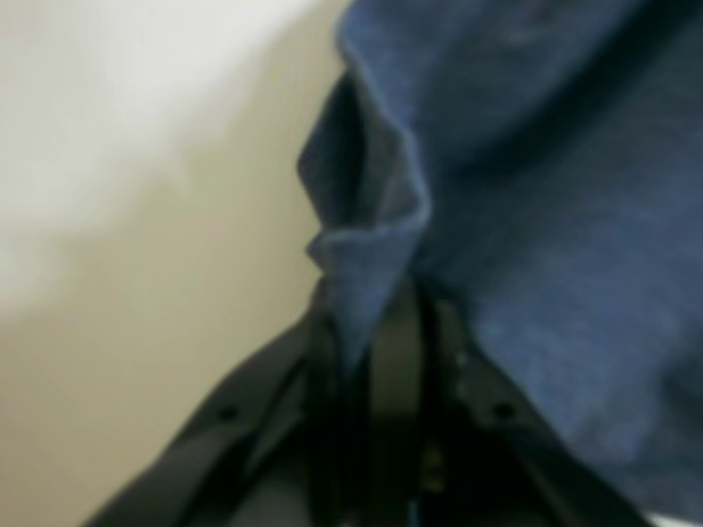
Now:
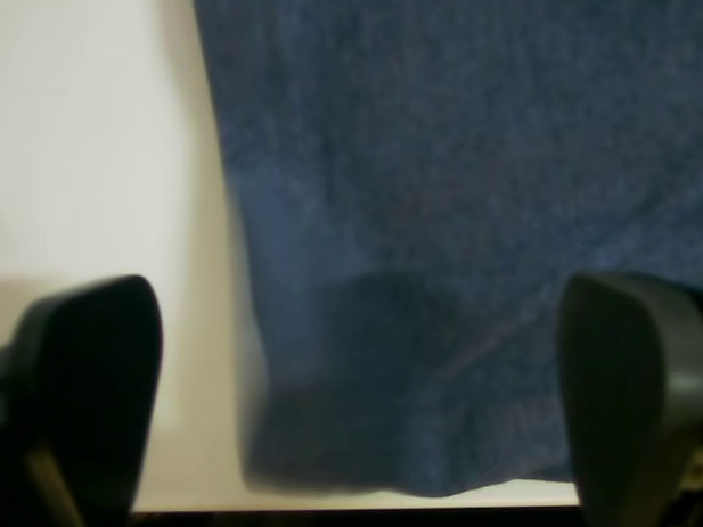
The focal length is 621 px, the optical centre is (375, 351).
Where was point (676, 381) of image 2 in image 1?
moved
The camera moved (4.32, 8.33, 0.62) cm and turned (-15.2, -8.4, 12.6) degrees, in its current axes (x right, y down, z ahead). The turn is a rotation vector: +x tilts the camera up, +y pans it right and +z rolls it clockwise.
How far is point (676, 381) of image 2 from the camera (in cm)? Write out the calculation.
Same point in image 1: it moved, so can't triangulate
Depth ≈ 6.9 cm
